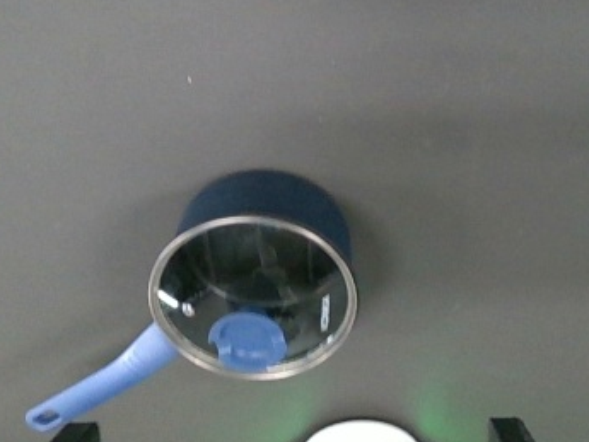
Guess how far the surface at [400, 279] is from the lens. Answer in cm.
Close to 63.7 cm.
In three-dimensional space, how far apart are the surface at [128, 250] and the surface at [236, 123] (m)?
I'd say 0.173 m.
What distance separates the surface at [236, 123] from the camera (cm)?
Looks like 55.8 cm.
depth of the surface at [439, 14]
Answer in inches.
The camera is 19.5 in from the surface at [439, 14].
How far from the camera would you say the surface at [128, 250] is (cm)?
It's roughly 63.8 cm from the lens.
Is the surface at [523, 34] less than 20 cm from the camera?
No
